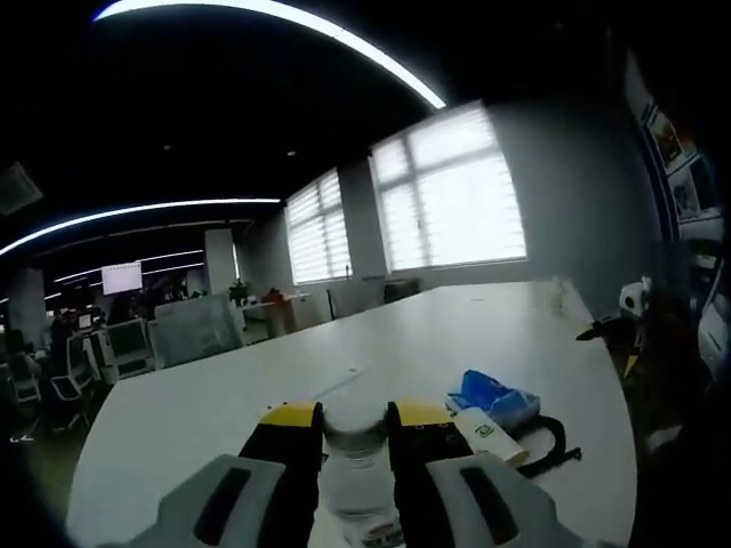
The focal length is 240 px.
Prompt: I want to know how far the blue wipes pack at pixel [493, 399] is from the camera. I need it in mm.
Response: around 242 millimetres

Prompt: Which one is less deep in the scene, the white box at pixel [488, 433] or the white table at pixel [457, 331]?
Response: the white box

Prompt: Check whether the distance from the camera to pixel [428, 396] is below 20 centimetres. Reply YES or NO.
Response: NO

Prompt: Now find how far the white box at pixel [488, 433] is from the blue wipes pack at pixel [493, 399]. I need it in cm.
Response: around 7.7 centimetres

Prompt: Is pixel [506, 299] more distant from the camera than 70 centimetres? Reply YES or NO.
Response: YES

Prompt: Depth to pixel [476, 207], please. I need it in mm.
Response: around 2196 millimetres

